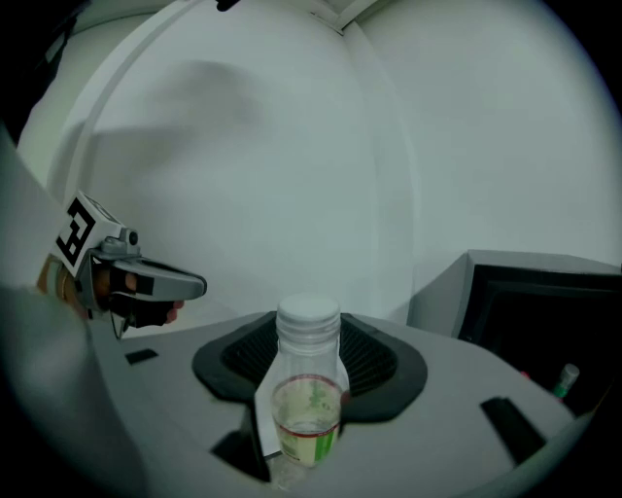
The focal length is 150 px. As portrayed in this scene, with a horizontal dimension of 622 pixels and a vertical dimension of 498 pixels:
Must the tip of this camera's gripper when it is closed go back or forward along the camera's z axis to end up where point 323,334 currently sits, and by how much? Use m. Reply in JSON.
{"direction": "back", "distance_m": 0.032}

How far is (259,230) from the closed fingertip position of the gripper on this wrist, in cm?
25.3

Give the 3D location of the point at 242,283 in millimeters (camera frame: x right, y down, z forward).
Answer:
(-149, 85, 301)

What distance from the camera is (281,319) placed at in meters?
0.079

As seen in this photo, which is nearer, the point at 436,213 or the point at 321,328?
the point at 321,328

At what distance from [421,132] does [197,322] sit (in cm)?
91.0

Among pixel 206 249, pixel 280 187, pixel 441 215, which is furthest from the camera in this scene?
pixel 441 215

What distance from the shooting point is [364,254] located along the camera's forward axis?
0.530m

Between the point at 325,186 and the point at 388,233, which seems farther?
the point at 388,233

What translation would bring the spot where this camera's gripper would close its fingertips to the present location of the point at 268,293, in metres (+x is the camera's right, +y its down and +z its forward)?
(-0.093, 0.064, 0.230)

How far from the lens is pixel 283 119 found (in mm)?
328

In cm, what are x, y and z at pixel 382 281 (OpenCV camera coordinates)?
(28.9, 14.8, 54.7)

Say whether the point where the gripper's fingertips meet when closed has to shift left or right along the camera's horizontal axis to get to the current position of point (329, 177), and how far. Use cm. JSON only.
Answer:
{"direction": "right", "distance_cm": 6.7}

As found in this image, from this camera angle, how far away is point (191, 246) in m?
0.239

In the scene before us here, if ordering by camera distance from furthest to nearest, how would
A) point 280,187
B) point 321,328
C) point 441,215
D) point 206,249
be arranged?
point 441,215 > point 280,187 > point 206,249 > point 321,328

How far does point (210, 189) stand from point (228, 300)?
235mm

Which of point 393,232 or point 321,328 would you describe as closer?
point 321,328

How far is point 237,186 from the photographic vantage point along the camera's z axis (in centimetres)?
28.4

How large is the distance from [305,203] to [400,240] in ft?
1.214

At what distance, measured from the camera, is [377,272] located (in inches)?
22.24

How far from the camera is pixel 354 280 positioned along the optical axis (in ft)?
1.664

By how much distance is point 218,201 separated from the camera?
0.866 ft

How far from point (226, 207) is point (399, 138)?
25.19 inches

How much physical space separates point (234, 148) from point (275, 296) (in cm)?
35.9

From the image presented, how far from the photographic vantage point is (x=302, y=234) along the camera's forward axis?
1.267 ft

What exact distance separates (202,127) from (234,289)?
1.185 feet

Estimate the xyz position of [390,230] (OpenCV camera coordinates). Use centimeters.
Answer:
(30.4, -5.6, 51.9)
